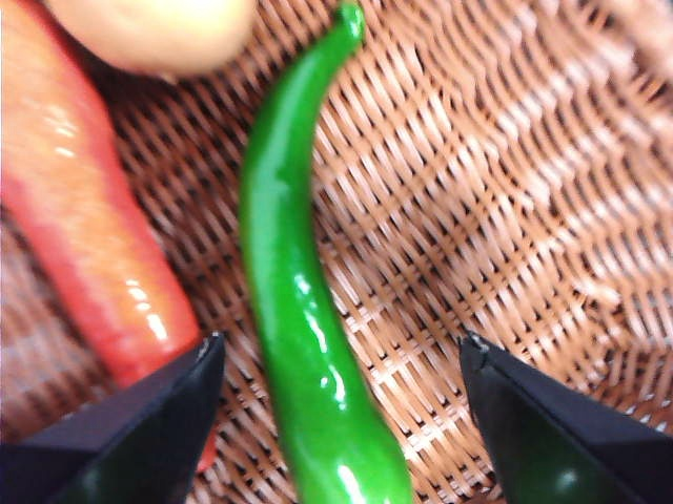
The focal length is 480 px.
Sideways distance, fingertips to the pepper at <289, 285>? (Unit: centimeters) 1.6 cm to the left
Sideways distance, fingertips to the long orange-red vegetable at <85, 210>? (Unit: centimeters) 7.1 cm to the left
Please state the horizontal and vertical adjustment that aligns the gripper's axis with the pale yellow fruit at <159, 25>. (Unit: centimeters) 4.8 cm to the left, then 8.3 cm up
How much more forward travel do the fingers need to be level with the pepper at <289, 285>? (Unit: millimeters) 11 mm
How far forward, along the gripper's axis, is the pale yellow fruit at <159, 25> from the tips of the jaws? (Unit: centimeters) 2.4 cm
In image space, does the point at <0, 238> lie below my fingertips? no
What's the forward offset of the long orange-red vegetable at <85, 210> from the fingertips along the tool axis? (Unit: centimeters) 1.3 cm
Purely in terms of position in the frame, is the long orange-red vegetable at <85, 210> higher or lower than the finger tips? higher
